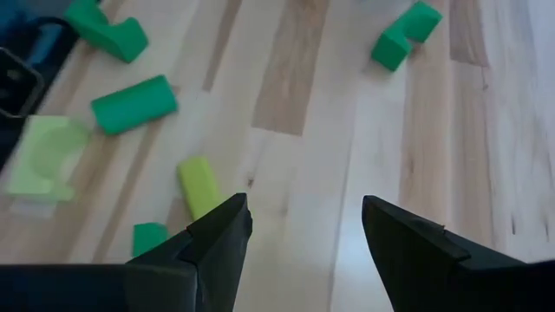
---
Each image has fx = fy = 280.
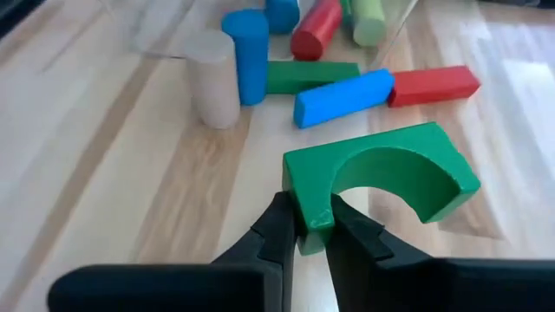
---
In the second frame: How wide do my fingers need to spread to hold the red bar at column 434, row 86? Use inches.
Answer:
1.1 in.
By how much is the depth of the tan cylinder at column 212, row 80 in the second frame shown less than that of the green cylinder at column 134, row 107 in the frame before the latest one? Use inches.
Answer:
2.1 in.
